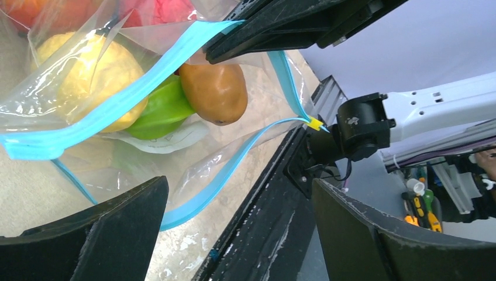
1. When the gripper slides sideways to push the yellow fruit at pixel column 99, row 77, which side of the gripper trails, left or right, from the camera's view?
right
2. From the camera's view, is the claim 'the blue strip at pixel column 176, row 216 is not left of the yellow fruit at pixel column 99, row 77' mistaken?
no
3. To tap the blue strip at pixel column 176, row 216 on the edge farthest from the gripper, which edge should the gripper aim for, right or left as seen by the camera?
left
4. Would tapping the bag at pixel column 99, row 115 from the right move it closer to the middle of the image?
no
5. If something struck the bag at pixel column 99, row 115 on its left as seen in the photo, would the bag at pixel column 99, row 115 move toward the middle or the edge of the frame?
the middle
